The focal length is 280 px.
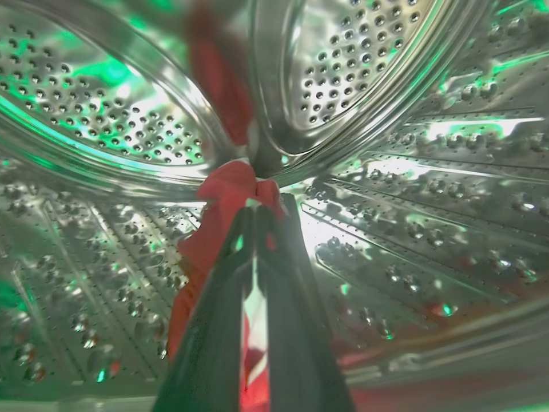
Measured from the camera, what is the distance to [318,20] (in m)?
0.270

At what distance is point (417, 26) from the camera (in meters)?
0.271

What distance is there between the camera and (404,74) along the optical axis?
0.291 m

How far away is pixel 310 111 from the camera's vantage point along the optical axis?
31.8 cm

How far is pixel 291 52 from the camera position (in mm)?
281

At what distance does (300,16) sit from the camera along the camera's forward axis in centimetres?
25.9
